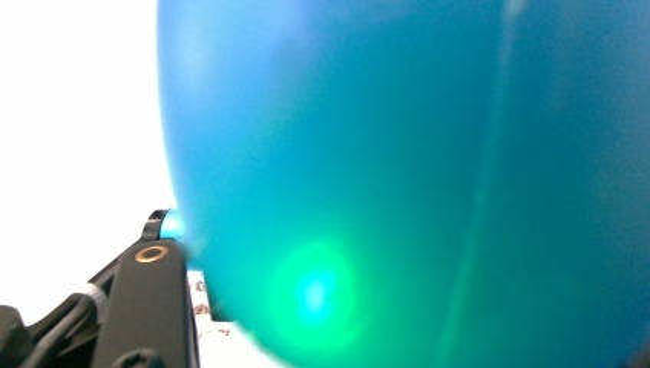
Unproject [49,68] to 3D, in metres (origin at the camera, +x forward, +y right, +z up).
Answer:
(0.256, -0.214, 0.090)

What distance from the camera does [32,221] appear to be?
0.615 feet

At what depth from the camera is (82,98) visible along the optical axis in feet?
0.784

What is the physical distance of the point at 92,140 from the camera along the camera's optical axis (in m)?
0.219

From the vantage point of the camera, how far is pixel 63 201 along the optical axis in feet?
0.637

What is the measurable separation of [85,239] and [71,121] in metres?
0.097

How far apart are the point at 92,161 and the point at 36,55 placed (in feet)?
0.432

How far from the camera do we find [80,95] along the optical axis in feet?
0.790

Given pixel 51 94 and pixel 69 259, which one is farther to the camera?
pixel 51 94

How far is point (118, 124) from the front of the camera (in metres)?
0.226

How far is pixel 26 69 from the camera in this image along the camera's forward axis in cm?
25.5

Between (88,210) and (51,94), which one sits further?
(51,94)

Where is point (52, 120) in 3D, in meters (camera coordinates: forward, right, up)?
(0.229, -0.189, 0.044)

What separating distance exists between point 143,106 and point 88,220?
90mm

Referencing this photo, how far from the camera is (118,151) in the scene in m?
0.214

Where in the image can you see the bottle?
[399,154]

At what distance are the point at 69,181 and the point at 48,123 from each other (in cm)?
5.8
